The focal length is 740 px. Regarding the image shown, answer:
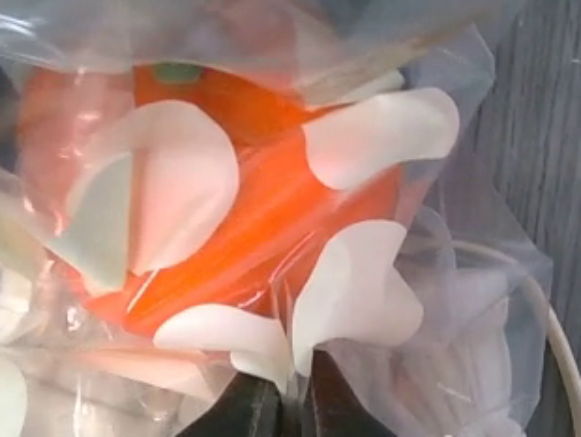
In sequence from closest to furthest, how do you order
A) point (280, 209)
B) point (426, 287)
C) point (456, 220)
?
point (280, 209) → point (426, 287) → point (456, 220)

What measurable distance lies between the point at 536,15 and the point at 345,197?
81 millimetres

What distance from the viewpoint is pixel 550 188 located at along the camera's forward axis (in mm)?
180

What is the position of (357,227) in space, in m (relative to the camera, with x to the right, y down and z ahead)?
(0.013, 0.002, 0.140)

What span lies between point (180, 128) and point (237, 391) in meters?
0.050

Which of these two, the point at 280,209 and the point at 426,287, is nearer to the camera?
the point at 280,209

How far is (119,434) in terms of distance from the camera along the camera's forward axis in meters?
0.158

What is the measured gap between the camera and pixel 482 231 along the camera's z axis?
18.1 centimetres

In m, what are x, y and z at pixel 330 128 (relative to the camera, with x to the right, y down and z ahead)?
(0.008, -0.016, 0.139)

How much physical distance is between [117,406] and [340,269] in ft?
0.198

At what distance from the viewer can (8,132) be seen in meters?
0.150

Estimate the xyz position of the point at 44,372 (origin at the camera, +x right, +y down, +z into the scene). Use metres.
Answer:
(-0.055, 0.034, 0.163)

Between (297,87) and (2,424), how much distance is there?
0.328ft

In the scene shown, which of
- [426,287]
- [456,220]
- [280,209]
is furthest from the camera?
[456,220]

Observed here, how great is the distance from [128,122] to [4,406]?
2.90 inches

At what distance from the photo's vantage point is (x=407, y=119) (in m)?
0.142

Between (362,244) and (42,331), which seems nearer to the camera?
(362,244)

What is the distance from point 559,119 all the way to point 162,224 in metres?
0.102

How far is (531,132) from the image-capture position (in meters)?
0.181

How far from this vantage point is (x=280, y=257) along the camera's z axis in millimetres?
137

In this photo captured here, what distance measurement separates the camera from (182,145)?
13.7 centimetres

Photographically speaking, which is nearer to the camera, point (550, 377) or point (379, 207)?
point (379, 207)

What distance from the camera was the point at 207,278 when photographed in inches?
5.41
